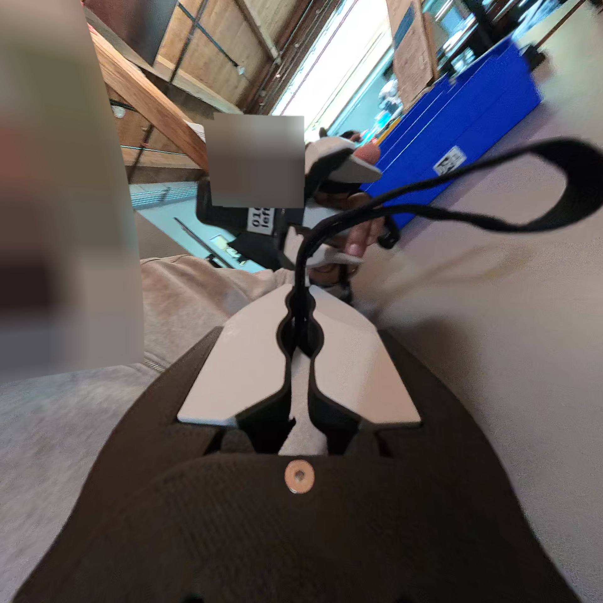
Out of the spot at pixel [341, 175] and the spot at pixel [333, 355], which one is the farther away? Looks like the spot at pixel [341, 175].
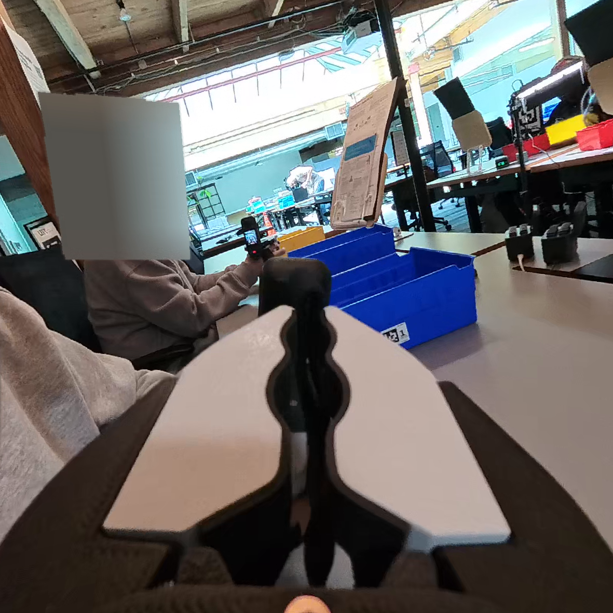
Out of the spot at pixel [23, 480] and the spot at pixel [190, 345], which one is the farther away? Looks like the spot at pixel [190, 345].
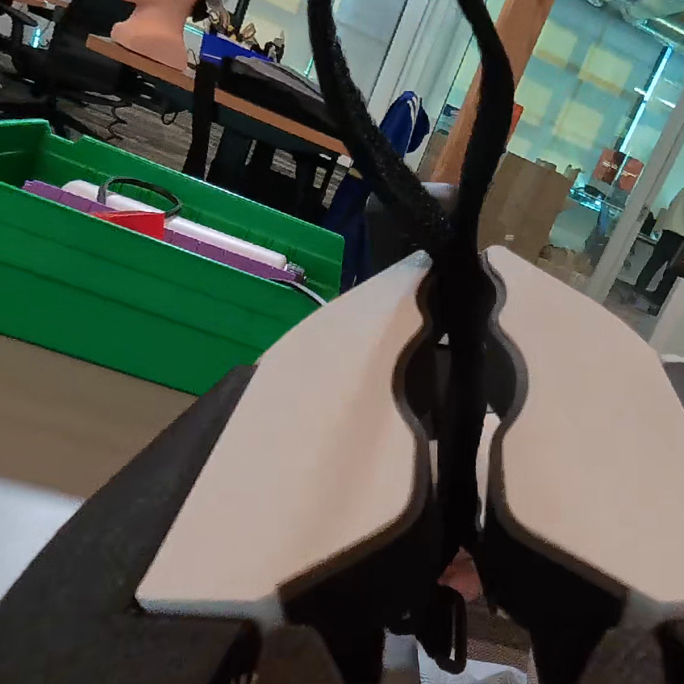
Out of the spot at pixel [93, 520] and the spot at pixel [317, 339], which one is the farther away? Looks like the spot at pixel [317, 339].
